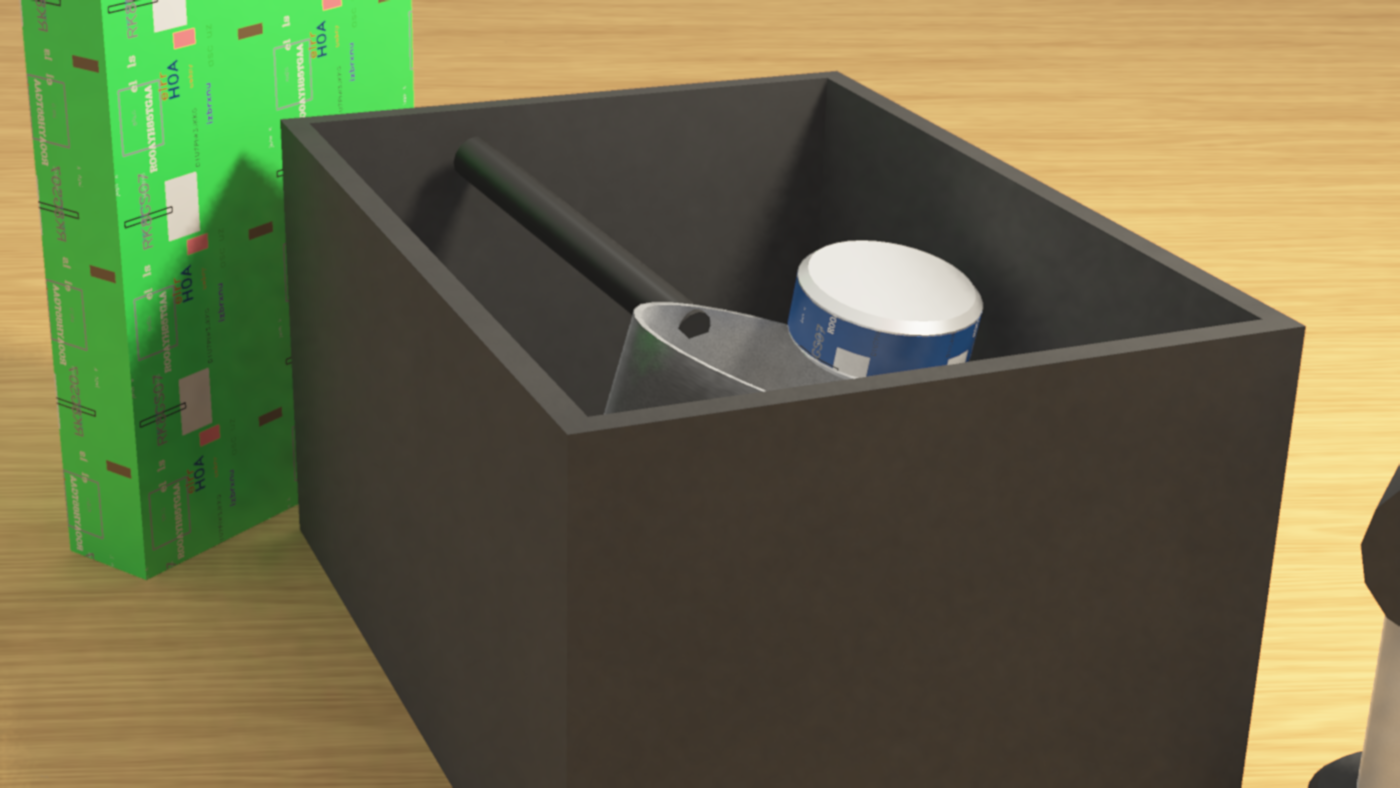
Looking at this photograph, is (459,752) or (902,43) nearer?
(459,752)

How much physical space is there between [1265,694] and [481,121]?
46.5cm

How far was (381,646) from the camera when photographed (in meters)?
1.03

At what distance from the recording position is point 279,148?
111.6cm

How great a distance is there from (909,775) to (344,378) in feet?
1.09

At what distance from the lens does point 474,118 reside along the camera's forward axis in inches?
43.67

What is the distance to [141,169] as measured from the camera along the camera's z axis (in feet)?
3.42

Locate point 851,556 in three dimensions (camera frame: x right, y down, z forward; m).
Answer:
(0.055, 0.059, 0.811)

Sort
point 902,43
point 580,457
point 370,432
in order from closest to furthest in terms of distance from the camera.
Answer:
1. point 580,457
2. point 370,432
3. point 902,43

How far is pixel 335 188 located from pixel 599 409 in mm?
250

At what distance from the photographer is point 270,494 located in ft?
3.85

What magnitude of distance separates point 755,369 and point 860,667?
23.6 centimetres

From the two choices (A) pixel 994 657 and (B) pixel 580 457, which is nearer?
(B) pixel 580 457

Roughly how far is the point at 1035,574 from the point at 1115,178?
97.9 centimetres

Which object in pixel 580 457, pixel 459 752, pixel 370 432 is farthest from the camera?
pixel 370 432

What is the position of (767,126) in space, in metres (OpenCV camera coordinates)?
(0.035, -0.140, 1.177)

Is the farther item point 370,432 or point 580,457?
point 370,432

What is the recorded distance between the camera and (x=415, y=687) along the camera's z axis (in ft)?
3.22

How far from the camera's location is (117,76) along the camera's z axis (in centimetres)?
101.6

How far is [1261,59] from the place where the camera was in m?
2.15

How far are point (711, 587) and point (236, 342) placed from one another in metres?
0.42

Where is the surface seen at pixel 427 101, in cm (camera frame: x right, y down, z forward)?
(-23.4, -25.2, 193.2)

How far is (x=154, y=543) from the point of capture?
3.634 feet
